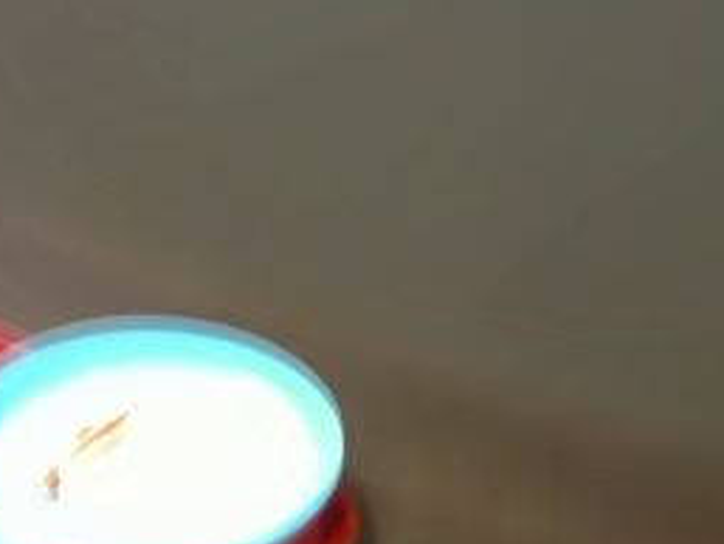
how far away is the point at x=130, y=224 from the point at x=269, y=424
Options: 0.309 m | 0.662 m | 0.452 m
0.309 m
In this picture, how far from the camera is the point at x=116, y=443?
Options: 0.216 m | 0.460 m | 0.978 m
0.460 m
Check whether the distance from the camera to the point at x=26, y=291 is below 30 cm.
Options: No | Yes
No
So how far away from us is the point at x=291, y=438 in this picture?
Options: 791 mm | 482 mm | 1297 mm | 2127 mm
482 mm
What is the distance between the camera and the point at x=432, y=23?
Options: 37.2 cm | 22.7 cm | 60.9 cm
60.9 cm
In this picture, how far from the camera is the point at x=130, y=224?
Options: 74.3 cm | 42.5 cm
74.3 cm
